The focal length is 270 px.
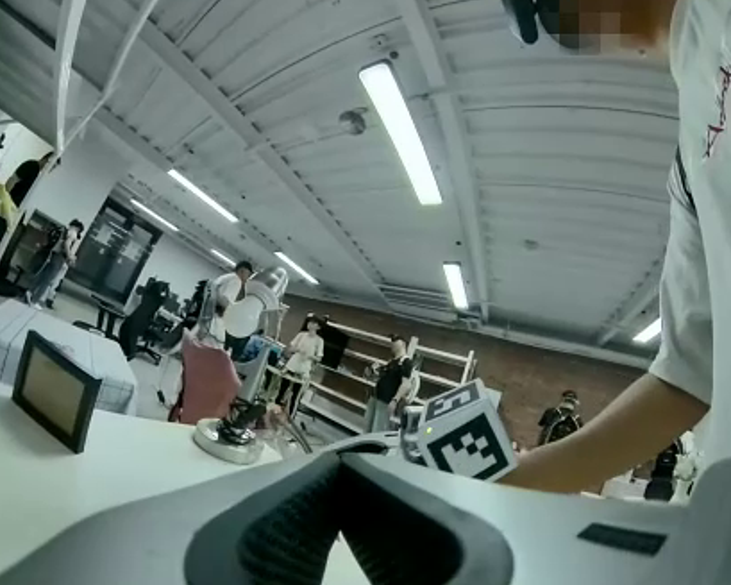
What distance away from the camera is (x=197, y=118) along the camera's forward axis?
7.924 ft

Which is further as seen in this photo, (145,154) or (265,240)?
(265,240)

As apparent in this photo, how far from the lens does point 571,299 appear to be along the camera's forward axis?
3222 millimetres

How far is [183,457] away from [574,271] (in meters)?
3.64

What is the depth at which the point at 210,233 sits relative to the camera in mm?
4683

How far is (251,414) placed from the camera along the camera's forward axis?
18.66 inches

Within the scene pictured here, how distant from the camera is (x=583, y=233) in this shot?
7.241 ft

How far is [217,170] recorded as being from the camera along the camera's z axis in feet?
10.84

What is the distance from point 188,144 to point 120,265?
8.423 ft

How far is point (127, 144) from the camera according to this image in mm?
2668

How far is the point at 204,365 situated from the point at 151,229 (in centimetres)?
424.9

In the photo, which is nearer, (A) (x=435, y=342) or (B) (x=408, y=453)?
(B) (x=408, y=453)

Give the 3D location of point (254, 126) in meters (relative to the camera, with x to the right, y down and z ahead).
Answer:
(-1.088, -1.723, 2.401)

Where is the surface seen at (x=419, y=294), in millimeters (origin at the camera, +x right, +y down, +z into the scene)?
(902, 24, 4514)

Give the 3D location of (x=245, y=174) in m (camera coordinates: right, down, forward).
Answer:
(-1.544, -1.588, 3.223)

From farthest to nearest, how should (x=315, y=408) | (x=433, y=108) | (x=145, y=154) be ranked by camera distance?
(x=315, y=408) > (x=145, y=154) > (x=433, y=108)

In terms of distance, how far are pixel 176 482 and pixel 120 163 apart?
535.7cm

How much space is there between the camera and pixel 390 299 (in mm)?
4805

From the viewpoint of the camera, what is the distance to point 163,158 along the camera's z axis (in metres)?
3.11

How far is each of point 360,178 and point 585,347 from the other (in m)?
4.17

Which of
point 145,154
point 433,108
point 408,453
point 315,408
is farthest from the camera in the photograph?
point 315,408

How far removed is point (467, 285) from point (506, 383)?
5.684ft

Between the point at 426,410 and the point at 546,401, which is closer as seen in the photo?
the point at 426,410
